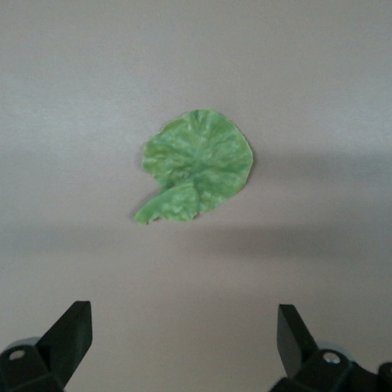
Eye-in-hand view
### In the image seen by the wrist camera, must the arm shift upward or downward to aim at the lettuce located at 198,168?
up

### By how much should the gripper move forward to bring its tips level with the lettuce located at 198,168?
approximately 192 mm

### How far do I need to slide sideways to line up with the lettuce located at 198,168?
right by 3 mm

